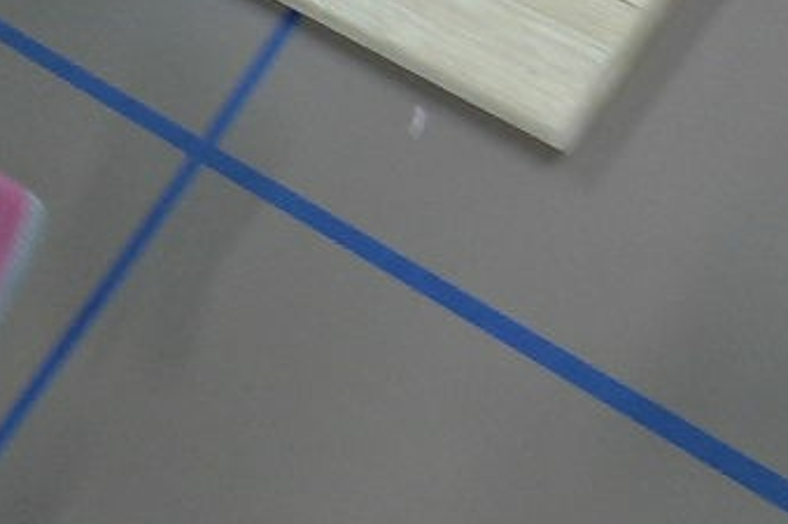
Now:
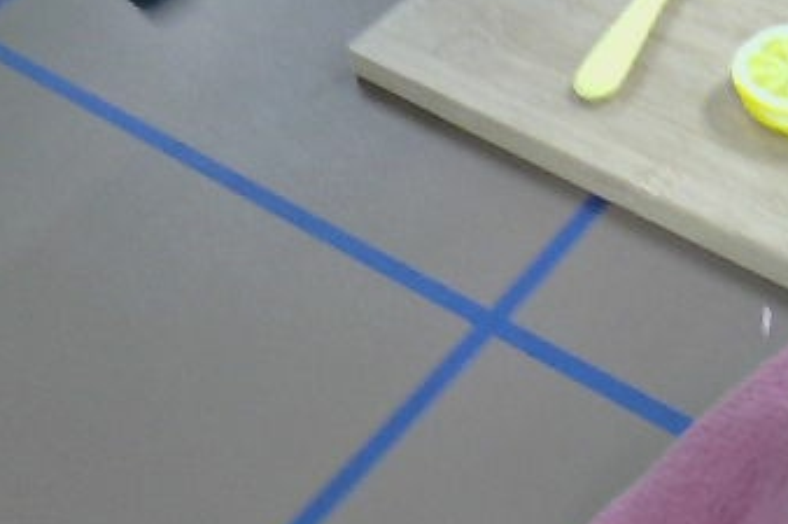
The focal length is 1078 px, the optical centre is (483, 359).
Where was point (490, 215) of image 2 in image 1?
[205, 40]
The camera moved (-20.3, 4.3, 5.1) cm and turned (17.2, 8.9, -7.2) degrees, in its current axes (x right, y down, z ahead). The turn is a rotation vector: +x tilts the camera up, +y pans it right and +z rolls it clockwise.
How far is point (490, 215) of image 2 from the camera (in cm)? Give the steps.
Same point in image 1: (205, 40)
Lens distortion: small
Corrected for the turn = (205, 40) rotated by (-17.2, -8.9, 7.2) degrees = (58, 322)
Parallax in x = 58 - 490 = -432 px
Pixels from centre = 58 - 483 = -425 px
Depth = (focal length * move right - pixels from centre * move ahead) / parallax = (1078 * (-20.3) - (-425) * 5.1) / (-432) = (-21883.4 - (-2167.5)) / (-432) = -19715.9 / (-432) = 45.6 cm
